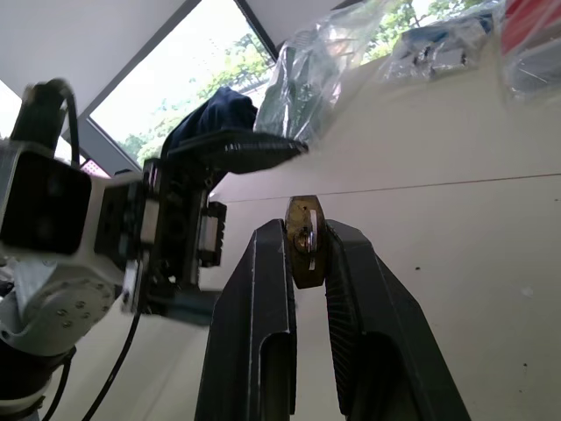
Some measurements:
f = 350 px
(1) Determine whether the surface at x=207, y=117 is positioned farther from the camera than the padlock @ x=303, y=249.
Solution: yes
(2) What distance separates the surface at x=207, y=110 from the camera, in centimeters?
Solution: 92.6 cm
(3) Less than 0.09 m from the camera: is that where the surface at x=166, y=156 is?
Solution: no
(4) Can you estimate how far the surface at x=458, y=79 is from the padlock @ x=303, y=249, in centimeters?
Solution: 40.0 cm
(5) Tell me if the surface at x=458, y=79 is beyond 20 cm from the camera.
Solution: yes
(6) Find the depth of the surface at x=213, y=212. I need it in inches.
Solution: 7.3 in
